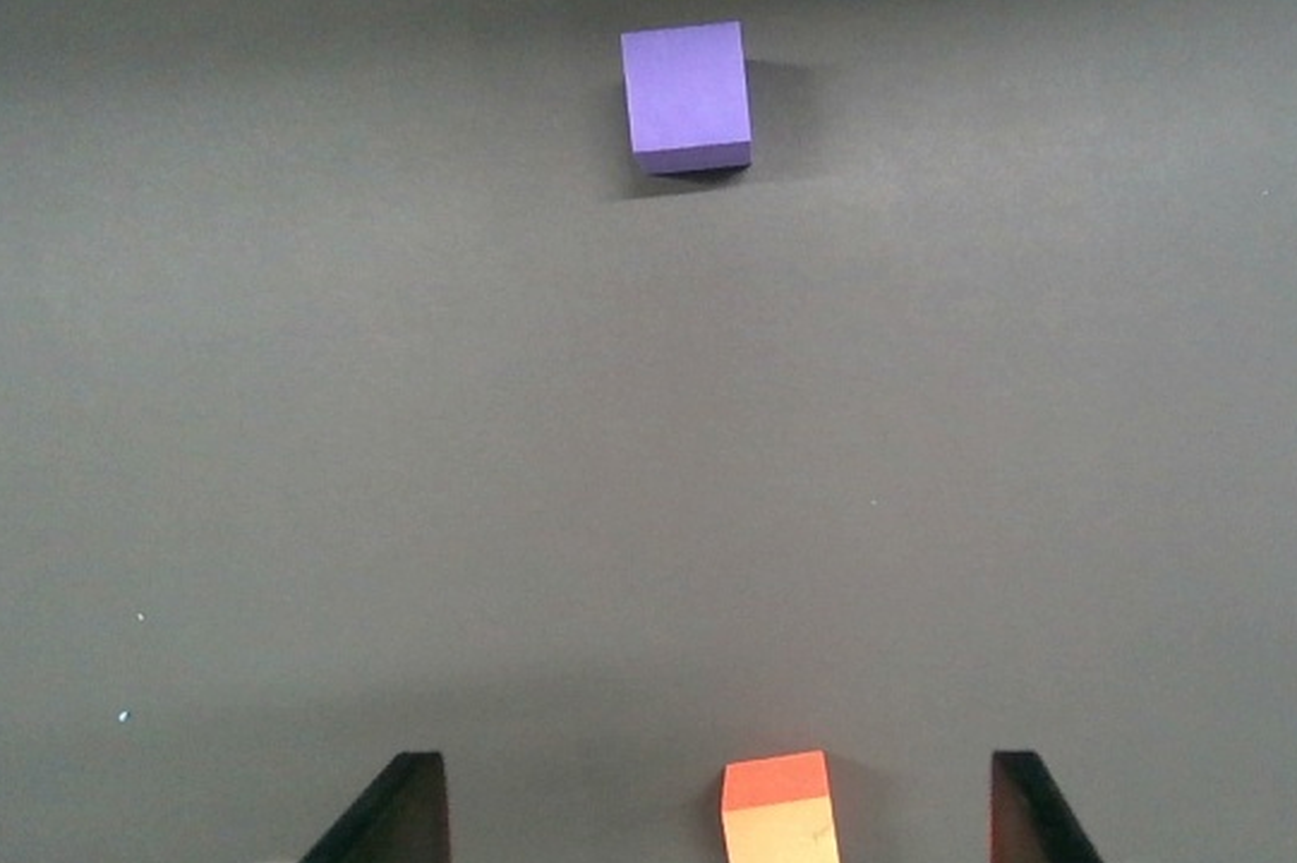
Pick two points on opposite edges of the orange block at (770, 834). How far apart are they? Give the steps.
Physical size: about 5.9 cm
Endpoints: (727, 841), (832, 826)
Size in pixels = sqrt((832 - 727)^2 + (841 - 826)^2) = 106 px
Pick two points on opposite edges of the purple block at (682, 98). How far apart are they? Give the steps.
Physical size: about 5.9 cm
Endpoints: (629, 104), (746, 93)
Size in pixels = sqrt((746 - 629)^2 + (104 - 93)^2) = 118 px
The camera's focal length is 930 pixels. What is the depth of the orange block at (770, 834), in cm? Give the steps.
Depth = focal length * physical size / size in pixels = 930 * 5.9 / 106 = 51.8 cm
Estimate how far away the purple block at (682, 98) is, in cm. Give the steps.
Depth = focal length * physical size / size in pixels = 930 * 5.9 / 118 = 46.5 cm
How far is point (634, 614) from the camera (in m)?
0.559
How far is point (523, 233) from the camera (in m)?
0.534
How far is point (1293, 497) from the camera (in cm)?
55.1
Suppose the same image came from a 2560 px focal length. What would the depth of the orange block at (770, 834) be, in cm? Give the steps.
Depth = focal length * physical size / size in pixels = 2560 * 5.9 / 106 = 142.5 cm
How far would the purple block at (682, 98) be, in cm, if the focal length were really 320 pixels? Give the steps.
Depth = focal length * physical size / size in pixels = 320 * 5.9 / 118 = 16.0 cm
